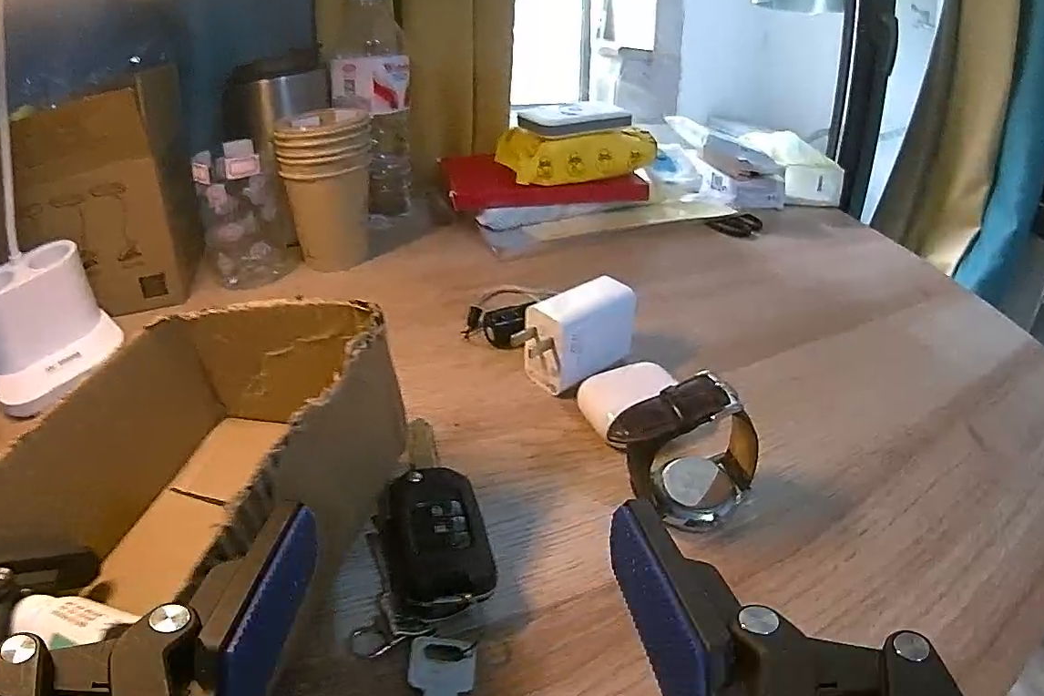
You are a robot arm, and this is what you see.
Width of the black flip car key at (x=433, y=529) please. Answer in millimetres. Roughly 41 mm.
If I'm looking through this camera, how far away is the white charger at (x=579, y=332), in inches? Roughly 10.9 in from the viewpoint.
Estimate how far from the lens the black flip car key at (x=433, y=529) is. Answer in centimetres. I'd say 20.5 cm.
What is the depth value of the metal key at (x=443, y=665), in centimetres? The camera is 17.4 cm from the metal key at (x=443, y=665).
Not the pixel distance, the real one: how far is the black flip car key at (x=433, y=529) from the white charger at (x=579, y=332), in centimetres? Estimated: 12.7 cm.
